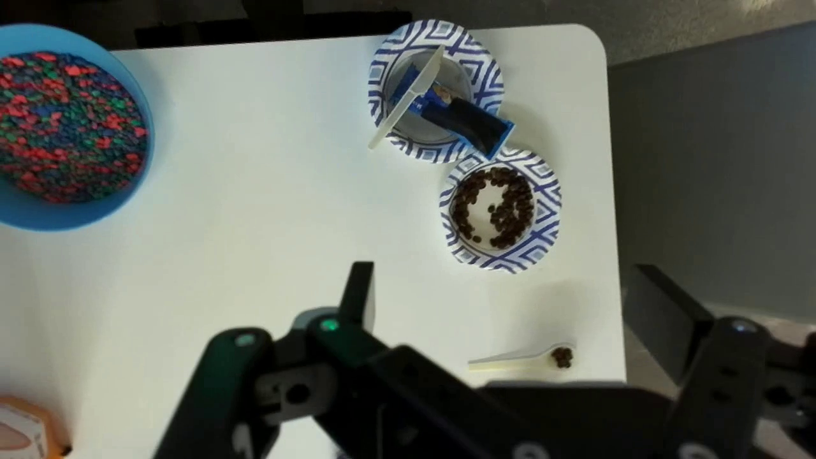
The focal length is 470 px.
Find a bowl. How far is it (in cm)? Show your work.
Location: (70, 216)
Edges: (77, 34), (77, 227)
Size in pixels = 227 - 34 = 193 px
Physical size ≈ 17.2 cm
Depth = focal length · physical size / size in pixels = 470 · 17.2 / 193 = 41.9 cm
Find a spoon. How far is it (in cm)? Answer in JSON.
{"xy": [517, 363], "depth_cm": 57.7}
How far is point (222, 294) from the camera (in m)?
0.502
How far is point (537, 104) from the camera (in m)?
0.545
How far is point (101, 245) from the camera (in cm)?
47.6
